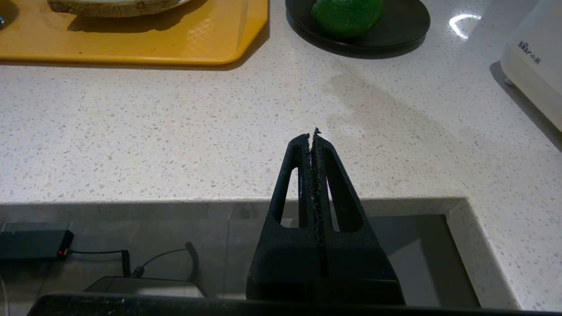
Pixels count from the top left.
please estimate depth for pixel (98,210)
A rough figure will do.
23 cm
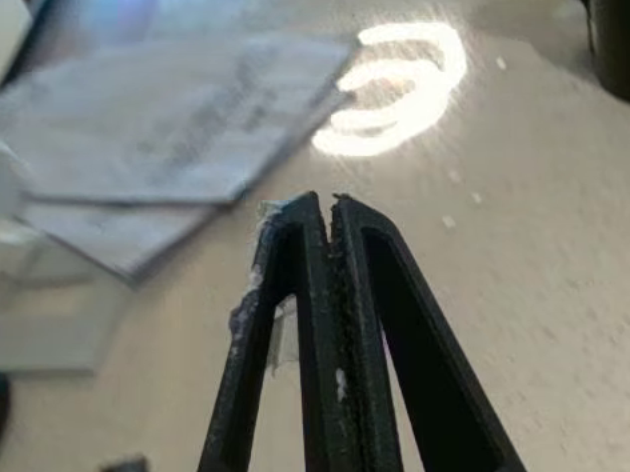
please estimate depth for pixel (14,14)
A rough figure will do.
300 cm
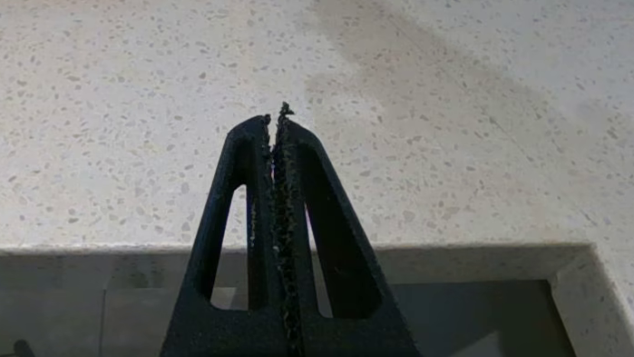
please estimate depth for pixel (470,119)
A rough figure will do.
30 cm
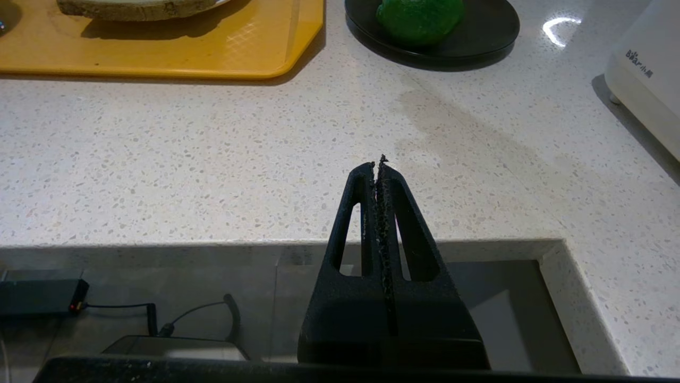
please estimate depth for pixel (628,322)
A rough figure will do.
21 cm
